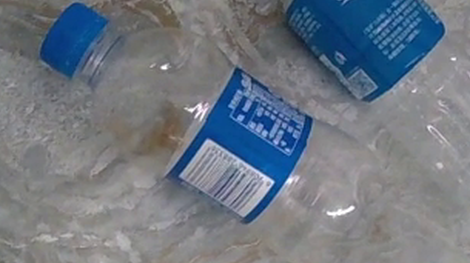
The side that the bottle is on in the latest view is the right.
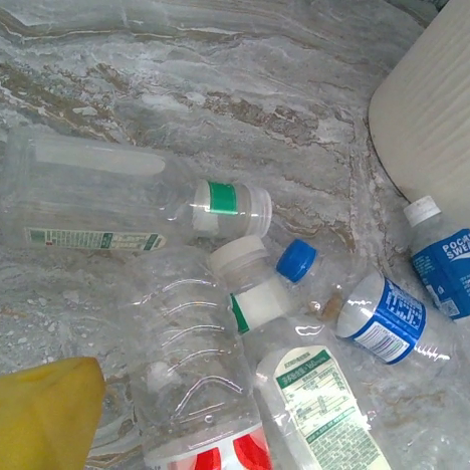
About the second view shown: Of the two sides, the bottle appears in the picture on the left.
